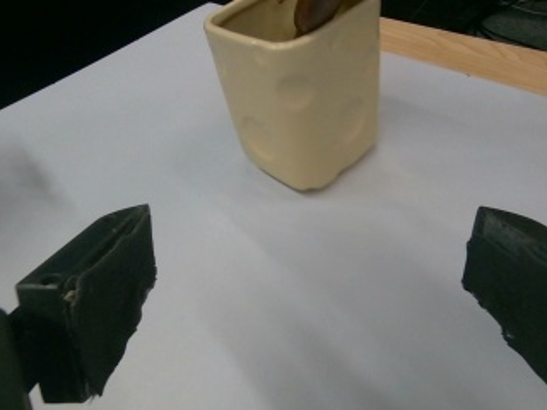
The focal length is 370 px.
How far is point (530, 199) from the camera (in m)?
0.22
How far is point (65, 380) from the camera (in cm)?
6.3
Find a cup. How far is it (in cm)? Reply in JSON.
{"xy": [303, 94], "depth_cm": 19.5}
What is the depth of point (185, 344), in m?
0.20
